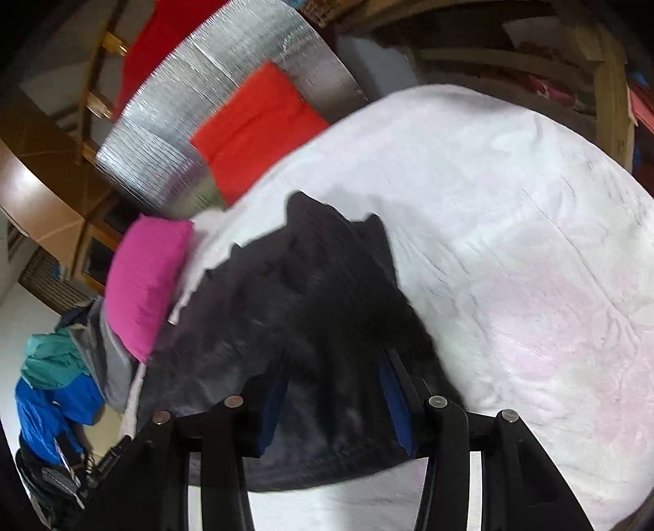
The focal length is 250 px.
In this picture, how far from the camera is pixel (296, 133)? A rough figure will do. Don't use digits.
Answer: Fifty-nine centimetres
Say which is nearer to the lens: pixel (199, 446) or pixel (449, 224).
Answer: Pixel (199, 446)
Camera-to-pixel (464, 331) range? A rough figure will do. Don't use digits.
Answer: Fifteen centimetres
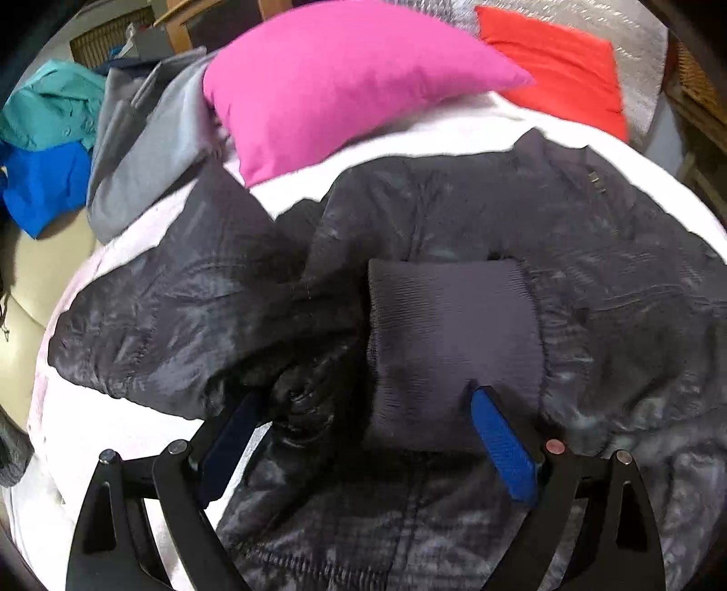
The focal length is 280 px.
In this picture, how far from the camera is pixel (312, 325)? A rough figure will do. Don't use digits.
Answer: Eleven centimetres
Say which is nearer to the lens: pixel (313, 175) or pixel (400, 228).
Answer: Pixel (400, 228)
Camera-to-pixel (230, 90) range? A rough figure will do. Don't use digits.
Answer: Twenty-four centimetres
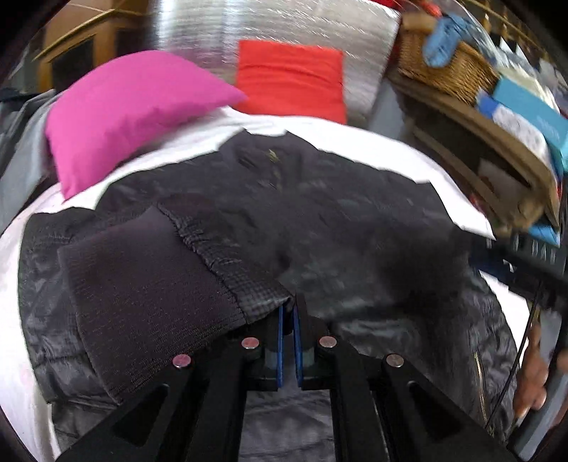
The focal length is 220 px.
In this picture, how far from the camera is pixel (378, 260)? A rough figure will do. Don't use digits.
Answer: Twenty centimetres
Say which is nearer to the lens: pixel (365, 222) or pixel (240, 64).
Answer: Pixel (365, 222)
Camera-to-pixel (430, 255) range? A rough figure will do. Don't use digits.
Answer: Twenty-one centimetres
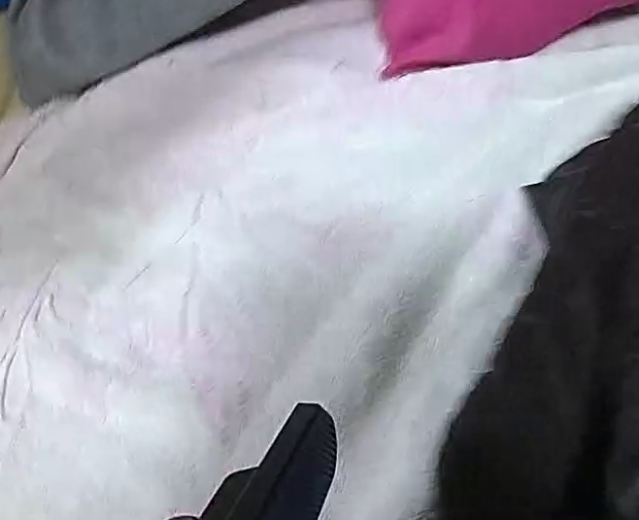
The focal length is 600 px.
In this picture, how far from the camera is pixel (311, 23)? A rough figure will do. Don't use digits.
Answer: Forty-one centimetres
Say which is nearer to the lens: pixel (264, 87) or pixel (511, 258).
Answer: Pixel (511, 258)
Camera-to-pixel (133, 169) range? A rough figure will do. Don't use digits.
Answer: Thirty-four centimetres
